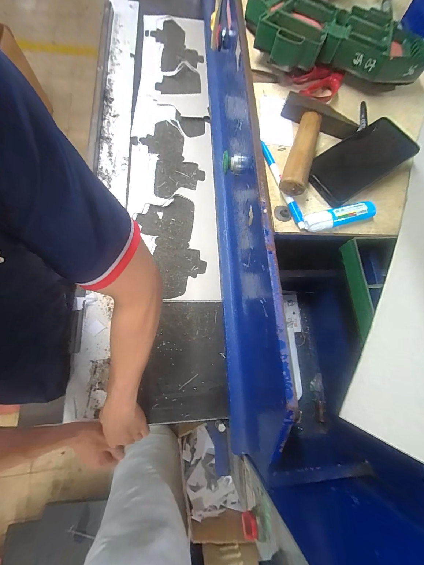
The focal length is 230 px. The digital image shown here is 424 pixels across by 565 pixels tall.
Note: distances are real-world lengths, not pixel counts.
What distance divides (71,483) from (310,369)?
4.921 feet

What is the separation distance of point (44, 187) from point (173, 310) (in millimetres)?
408

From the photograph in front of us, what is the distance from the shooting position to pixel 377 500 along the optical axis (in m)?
0.261

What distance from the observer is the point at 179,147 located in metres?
0.696

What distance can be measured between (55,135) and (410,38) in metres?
0.561

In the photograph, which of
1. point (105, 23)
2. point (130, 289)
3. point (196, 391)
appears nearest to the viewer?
point (130, 289)

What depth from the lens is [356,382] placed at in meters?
0.238

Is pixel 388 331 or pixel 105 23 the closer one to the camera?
pixel 388 331

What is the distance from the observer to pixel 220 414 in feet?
1.664

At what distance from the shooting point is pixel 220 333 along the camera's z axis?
0.558 metres

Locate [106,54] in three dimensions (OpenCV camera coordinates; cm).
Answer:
(-35.9, -77.3, 76.5)

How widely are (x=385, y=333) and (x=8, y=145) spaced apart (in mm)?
369

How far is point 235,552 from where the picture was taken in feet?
2.891

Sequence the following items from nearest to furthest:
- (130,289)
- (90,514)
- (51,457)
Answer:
(130,289), (90,514), (51,457)

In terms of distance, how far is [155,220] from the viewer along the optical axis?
62.2 cm

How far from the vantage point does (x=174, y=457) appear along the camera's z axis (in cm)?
111.3

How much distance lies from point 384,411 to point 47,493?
1708mm

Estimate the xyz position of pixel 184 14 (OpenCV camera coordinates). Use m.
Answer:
(-0.102, -0.990, 0.833)

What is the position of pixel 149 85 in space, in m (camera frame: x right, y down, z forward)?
(-0.204, -0.647, 0.741)

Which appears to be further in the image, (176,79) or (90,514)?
(90,514)

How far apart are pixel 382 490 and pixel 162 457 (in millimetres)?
1107

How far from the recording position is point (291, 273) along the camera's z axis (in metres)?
0.350

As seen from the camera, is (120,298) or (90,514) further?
(90,514)
